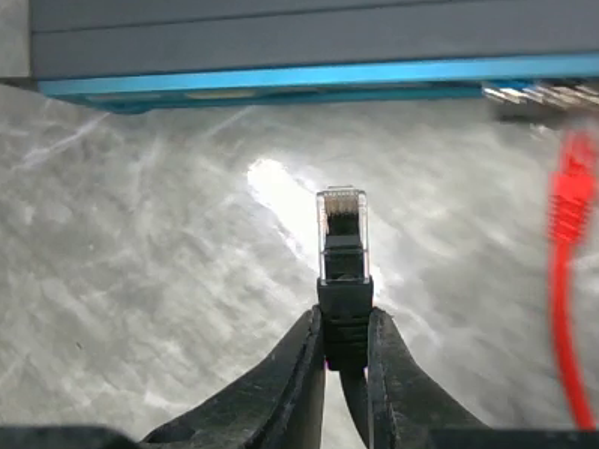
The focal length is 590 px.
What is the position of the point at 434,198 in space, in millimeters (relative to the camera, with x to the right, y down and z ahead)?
(47, -9, 204)

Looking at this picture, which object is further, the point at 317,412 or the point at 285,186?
the point at 285,186

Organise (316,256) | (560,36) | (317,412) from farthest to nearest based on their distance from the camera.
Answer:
(316,256) → (560,36) → (317,412)

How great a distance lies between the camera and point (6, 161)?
0.899 ft

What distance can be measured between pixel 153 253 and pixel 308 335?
0.139 meters

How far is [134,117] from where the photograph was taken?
0.816 feet

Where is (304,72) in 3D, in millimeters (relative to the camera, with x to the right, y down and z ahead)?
(2, -44, 176)

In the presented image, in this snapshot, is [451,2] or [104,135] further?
[104,135]

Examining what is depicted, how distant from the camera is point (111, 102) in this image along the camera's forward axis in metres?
0.228

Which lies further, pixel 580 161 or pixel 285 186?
pixel 285 186

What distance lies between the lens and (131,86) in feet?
0.647

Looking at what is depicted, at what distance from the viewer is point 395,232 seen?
0.687ft

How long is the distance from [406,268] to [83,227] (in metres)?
0.139

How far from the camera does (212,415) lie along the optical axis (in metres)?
0.083

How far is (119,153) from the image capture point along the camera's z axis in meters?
0.252

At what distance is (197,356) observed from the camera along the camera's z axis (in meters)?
0.241

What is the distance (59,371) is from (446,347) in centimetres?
17.0

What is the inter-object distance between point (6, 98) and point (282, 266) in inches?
5.77

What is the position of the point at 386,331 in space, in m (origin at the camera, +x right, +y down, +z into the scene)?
(0.019, 0.023, 0.124)

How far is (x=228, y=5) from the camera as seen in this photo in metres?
0.184

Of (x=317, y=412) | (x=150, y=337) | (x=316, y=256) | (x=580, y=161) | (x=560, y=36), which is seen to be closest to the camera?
(x=317, y=412)

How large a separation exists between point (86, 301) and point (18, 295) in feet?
0.119

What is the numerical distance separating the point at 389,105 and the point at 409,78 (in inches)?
1.76
